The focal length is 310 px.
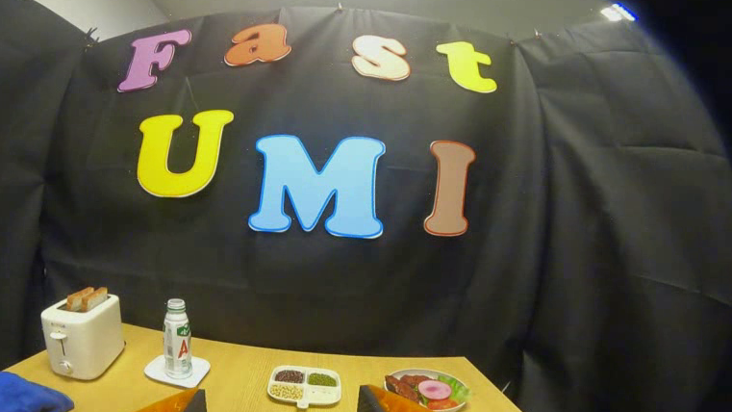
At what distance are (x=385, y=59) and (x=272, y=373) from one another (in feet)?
3.496

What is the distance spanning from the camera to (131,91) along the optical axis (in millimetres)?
830

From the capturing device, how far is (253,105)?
0.856 m

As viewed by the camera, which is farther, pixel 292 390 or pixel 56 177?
pixel 56 177

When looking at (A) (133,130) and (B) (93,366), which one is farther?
(A) (133,130)

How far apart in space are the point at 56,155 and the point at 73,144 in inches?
4.38

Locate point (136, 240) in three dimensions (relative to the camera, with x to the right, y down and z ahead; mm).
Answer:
(-687, 91, 767)

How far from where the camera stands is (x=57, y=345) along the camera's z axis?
1.065 feet

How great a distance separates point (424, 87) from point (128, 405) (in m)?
1.186

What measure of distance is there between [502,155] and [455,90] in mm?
269

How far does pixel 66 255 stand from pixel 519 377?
160.3 centimetres

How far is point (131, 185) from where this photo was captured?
2.583 ft

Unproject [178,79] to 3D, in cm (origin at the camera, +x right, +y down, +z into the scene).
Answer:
(-57.0, -53.0, 85.1)

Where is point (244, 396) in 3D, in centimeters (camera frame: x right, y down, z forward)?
(-22.3, 43.1, 48.3)

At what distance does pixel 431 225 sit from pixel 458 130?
344 millimetres

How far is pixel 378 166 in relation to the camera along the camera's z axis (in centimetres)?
86.7

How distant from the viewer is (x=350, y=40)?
925 millimetres

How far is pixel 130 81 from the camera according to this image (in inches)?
32.92

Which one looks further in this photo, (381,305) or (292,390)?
(381,305)

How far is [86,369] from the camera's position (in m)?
0.348

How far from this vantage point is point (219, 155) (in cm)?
82.6
